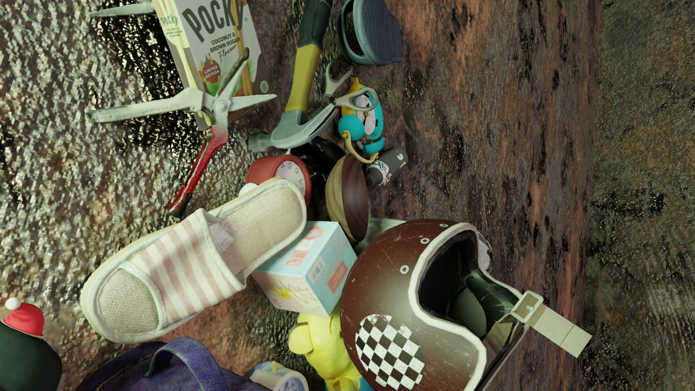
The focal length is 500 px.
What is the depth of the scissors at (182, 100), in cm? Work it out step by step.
Edges: (86, 117), (275, 94)
True size across the line of sight ≈ 19.6 cm
Apparent size = √((275 - 86)² + (117 - 94)²) = 190 px
Distance = focal length · true size / apparent size = 500 · 19.6 / 190 = 51.6 cm
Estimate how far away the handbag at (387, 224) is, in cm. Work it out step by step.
Edges: (364, 236), (492, 254)
True size across the line of sight ≈ 20.6 cm
Apparent size = √((492 - 364)² + (254 - 236)²) = 129 px
Distance = focal length · true size / apparent size = 500 · 20.6 / 129 = 79.8 cm
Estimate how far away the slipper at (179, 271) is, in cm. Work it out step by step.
Edges: (89, 323), (304, 198)
True size across the line of sight ≈ 26.2 cm
Apparent size = √((304 - 89)² + (323 - 198)²) = 249 px
Distance = focal length · true size / apparent size = 500 · 26.2 / 249 = 52.6 cm
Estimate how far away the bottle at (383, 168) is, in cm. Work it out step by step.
Edges: (367, 184), (406, 153)
True size across the line of sight ≈ 8.4 cm
Apparent size = √((406 - 367)² + (184 - 153)²) = 50 px
Distance = focal length · true size / apparent size = 500 · 8.4 / 50 = 84.0 cm
